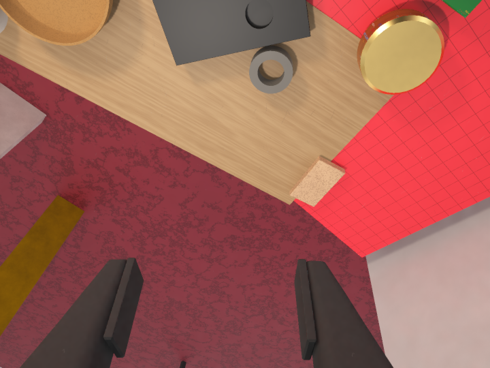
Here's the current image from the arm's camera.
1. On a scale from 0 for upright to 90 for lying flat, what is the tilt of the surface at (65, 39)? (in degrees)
9 deg
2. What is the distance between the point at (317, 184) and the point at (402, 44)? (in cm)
22.2 centimetres
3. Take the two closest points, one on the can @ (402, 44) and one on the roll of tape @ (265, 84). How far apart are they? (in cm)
7.4 centimetres
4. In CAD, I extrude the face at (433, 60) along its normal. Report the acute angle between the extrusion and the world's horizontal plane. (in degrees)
90 deg
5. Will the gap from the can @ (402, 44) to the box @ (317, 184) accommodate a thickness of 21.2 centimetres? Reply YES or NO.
NO
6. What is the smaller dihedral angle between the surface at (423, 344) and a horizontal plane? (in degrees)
90 deg
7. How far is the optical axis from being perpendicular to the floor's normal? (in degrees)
50 deg
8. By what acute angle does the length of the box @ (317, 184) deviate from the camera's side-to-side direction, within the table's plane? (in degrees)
63 deg
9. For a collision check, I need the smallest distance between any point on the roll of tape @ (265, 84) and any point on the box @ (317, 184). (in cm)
12.0 centimetres
